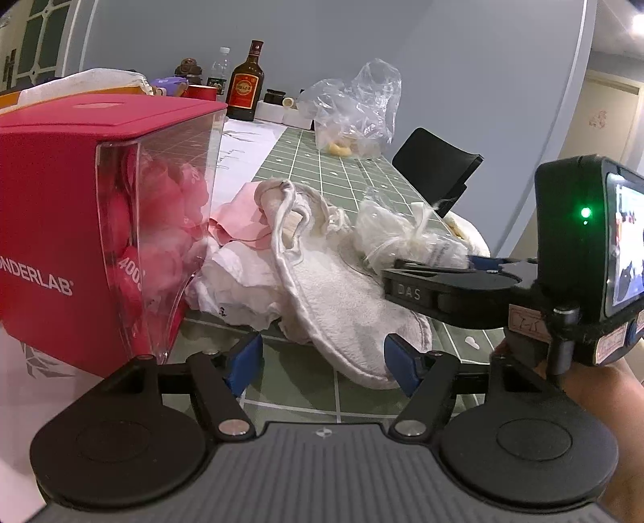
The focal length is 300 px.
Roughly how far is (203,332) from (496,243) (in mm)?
1449

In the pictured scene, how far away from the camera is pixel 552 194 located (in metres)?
0.094

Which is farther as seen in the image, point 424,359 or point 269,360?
point 269,360

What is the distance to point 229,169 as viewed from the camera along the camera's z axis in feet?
1.283

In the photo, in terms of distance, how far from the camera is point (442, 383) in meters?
0.079

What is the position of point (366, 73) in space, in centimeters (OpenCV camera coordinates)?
(13.3, -59.6, 76.8)

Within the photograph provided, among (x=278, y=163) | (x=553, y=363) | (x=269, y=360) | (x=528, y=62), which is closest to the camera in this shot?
(x=553, y=363)

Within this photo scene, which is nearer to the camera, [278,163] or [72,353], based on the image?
[72,353]

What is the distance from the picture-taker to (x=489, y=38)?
751 millimetres

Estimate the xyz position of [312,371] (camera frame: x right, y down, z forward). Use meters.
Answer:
(-0.006, 0.057, 0.162)

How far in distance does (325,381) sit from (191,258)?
0.339 feet

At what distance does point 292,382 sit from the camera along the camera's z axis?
15.3 centimetres

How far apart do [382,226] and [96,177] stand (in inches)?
8.15

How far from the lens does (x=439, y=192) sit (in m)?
0.582

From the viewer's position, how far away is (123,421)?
53 mm

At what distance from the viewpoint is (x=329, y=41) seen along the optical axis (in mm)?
785

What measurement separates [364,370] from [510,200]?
53.34 inches
